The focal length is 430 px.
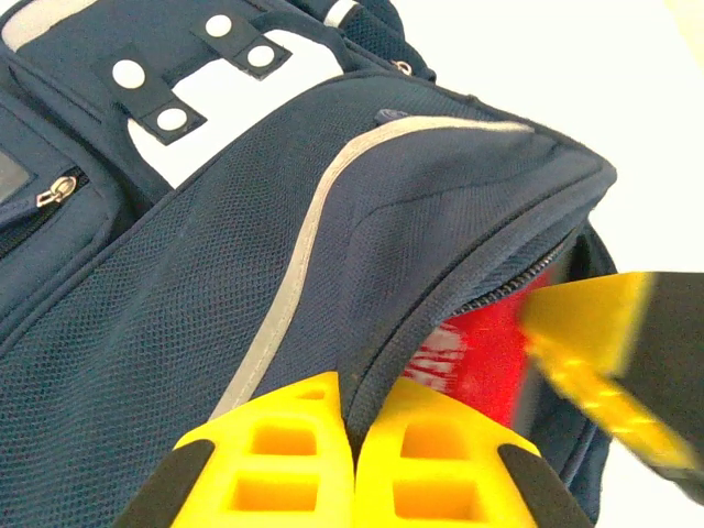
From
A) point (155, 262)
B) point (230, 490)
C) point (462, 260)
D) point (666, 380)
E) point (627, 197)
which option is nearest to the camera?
point (230, 490)

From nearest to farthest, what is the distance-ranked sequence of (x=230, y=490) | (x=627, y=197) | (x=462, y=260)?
(x=230, y=490), (x=462, y=260), (x=627, y=197)

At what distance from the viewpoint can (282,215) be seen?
145 mm

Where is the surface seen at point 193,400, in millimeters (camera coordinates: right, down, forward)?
(-46, 41, 126)

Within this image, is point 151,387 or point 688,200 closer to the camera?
point 151,387

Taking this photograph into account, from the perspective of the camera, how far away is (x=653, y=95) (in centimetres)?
43.3

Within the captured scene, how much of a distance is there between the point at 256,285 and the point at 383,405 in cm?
7.5

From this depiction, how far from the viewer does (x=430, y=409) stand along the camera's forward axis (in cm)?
7.3

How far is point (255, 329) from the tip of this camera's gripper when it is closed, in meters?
0.047

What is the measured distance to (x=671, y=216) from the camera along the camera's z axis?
1.279 ft

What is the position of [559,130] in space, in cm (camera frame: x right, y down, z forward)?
(19.2, -12.1, 39.3)

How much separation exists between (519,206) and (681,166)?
43.6 centimetres

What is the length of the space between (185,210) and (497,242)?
11.3cm

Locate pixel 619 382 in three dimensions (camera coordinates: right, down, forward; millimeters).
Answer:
(74, 33, 117)

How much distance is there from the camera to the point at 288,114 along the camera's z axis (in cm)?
16.3

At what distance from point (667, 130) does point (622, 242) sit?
0.148 meters

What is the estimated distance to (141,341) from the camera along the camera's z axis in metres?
0.133

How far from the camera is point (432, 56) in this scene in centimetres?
39.0

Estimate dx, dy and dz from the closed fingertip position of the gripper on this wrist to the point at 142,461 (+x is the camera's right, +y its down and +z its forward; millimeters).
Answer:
(-60, 27, 26)

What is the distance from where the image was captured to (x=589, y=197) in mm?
96

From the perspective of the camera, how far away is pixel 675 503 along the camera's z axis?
309mm

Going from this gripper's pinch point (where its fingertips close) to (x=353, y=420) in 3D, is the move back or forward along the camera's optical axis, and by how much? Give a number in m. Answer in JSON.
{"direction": "back", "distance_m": 0.026}

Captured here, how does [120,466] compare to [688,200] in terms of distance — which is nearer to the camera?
[120,466]

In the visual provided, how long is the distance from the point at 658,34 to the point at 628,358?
1.671 feet

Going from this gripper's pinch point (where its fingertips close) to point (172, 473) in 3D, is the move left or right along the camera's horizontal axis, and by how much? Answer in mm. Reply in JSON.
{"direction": "left", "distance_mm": 24}

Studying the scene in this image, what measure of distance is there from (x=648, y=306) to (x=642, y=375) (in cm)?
2.0

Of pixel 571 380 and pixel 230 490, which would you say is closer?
pixel 230 490
